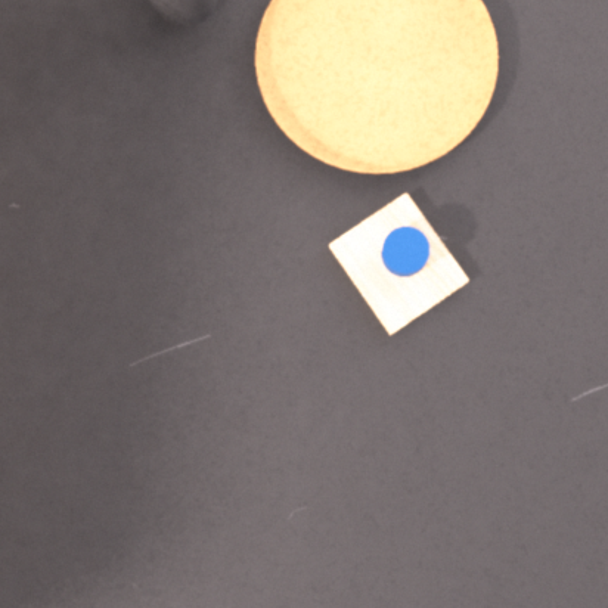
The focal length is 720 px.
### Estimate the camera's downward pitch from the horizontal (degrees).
82 degrees.

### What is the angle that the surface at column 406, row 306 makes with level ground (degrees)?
0 degrees.

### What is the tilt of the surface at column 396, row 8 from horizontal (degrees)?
0 degrees.

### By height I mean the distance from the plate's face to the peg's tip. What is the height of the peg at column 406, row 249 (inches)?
0.7 inches.

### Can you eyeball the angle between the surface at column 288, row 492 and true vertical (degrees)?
90 degrees.

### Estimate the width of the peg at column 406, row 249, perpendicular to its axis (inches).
1.4 inches.

